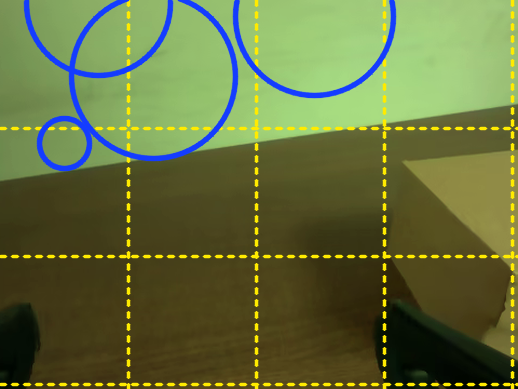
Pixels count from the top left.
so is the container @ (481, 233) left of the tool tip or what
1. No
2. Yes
1.
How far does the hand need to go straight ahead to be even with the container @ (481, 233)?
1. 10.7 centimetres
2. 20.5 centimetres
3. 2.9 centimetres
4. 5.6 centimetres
1.
